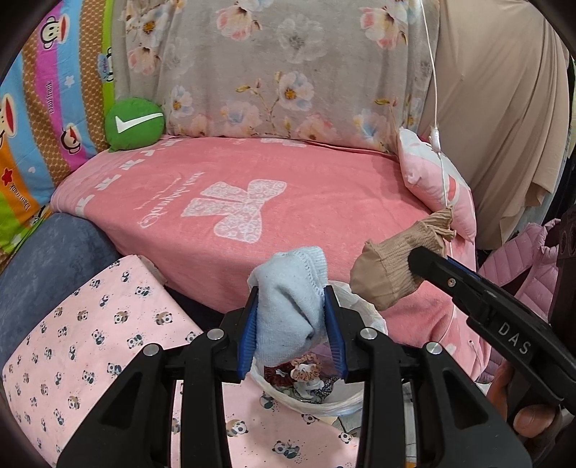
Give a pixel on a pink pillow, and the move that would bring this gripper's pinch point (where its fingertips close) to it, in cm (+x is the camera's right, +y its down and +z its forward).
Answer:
(439,187), offset (42.6, -17.5, 40.4)

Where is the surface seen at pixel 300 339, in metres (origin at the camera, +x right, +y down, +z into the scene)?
(0.004, 0.052, 0.103)

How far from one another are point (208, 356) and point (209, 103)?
1069 millimetres

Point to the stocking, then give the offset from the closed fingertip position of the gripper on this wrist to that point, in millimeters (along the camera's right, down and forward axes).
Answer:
(396, 262), offset (70, -17, 7)

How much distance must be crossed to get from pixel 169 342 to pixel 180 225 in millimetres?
258

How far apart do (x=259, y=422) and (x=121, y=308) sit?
1.078 ft

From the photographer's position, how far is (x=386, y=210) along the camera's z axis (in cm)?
56.5

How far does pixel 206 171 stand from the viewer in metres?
0.66

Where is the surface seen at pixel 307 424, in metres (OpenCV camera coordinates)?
(0.021, 0.266, 0.227)

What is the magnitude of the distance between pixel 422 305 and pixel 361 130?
71.1 centimetres

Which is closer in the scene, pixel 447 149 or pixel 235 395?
pixel 235 395

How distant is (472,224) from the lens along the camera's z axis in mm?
576

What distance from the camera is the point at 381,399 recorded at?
0.04 m

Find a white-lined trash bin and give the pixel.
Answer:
[317,403]

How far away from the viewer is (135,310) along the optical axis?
328mm

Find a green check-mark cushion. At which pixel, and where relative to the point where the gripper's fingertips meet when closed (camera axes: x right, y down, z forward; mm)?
[134,124], offset (-795, -593, 660)

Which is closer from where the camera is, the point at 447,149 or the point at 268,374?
the point at 268,374

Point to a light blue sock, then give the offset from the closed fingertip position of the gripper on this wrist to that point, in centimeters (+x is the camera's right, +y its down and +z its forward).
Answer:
(289, 306), offset (-0.1, -0.2, -3.2)

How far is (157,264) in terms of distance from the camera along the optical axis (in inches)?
19.70

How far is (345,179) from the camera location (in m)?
0.68

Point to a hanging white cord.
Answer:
(437, 140)

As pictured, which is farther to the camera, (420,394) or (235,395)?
(235,395)

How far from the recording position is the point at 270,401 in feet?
0.82
